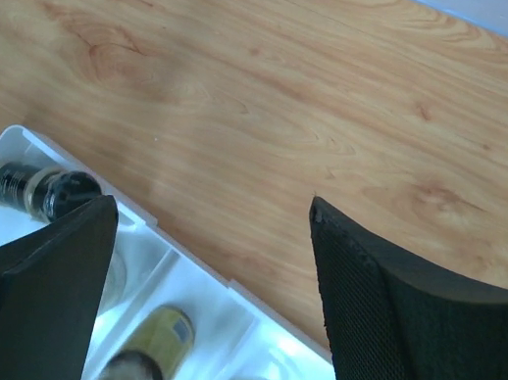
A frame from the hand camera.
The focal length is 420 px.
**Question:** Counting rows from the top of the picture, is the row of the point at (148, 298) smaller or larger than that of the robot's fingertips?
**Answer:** Larger.

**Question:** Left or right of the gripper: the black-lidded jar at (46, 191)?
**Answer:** Left.

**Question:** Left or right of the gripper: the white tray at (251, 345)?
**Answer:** Right.

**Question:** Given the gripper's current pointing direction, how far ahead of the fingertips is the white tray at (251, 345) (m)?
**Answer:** ~0.014 m.

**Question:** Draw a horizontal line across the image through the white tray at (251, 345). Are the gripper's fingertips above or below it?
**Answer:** Above.

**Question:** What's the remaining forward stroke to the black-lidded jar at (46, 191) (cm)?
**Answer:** ~7.2 cm.

